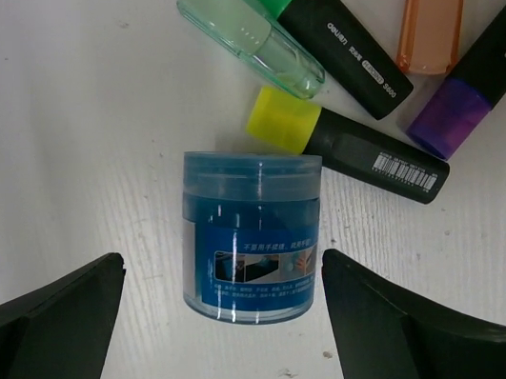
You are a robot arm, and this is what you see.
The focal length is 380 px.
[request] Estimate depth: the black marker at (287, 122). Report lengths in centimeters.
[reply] It's about 18.7 centimeters away.
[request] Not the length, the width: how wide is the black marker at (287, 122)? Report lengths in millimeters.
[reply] Just about 25 millimeters.
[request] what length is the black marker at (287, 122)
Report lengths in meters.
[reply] around 0.103 meters
